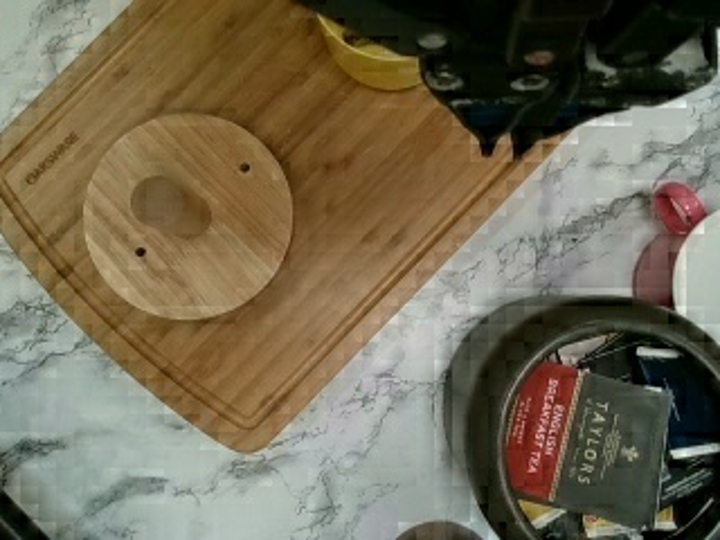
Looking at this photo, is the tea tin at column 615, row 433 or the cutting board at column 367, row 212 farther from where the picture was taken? The cutting board
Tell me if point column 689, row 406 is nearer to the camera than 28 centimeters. Nope
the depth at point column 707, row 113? 52.3 centimeters
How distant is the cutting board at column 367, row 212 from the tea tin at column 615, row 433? 22.8 centimeters
